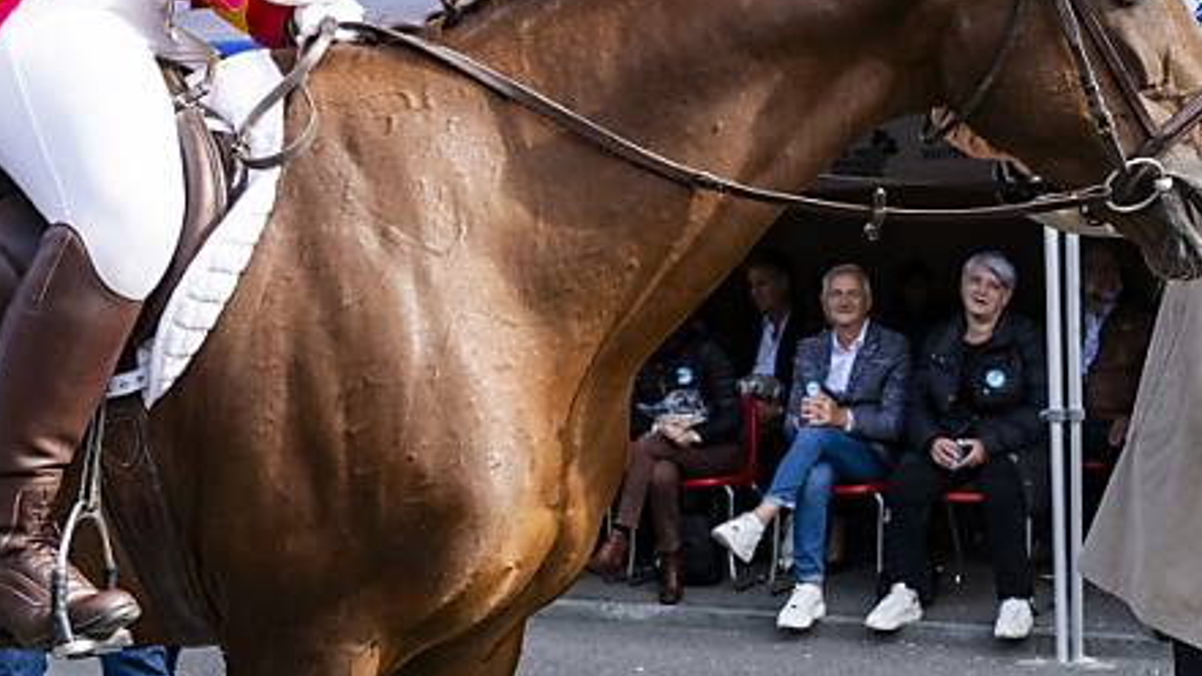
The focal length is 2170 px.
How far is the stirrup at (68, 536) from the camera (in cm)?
313.3
